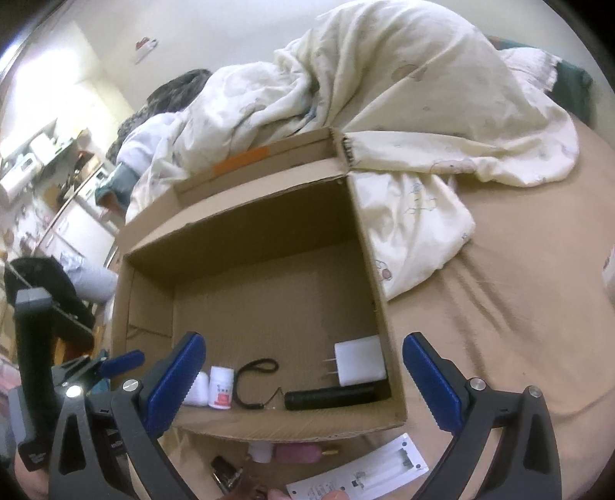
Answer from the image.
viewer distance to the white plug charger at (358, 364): 18.6 centimetres.
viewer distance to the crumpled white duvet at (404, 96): 28.4 centimetres.
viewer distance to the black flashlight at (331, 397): 18.6 centimetres.
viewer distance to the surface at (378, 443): 14.9 centimetres.
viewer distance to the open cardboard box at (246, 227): 22.9 centimetres.
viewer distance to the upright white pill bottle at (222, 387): 20.8 centimetres.
